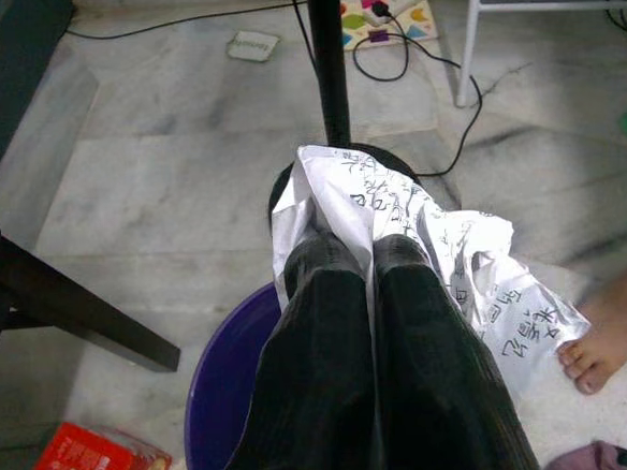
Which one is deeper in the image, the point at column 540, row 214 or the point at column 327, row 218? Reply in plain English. The point at column 540, row 214.
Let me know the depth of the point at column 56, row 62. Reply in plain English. Depth: 108.4 cm.
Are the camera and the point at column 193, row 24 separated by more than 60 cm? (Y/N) Y
